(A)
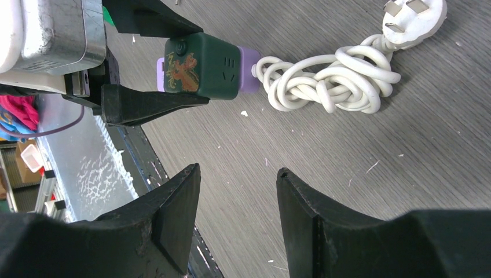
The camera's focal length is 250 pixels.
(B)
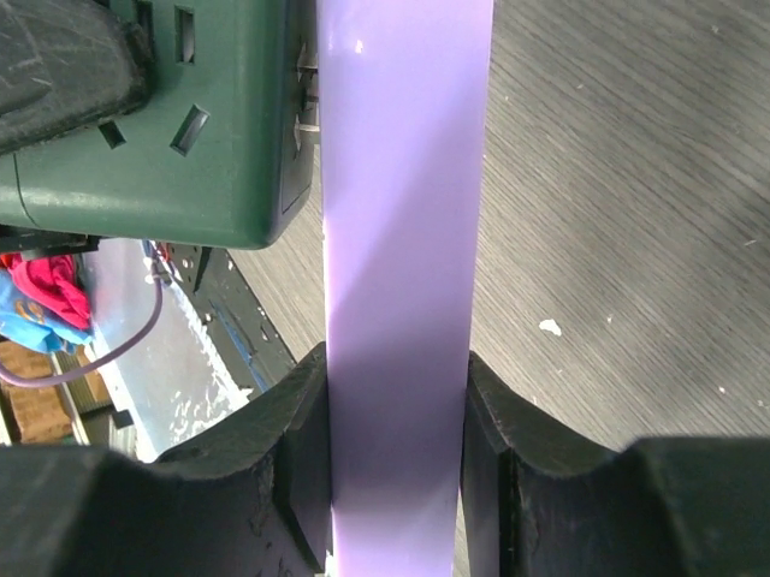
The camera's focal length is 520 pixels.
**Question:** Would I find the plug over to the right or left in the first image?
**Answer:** Right.

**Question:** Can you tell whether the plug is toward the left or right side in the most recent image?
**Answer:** Left.

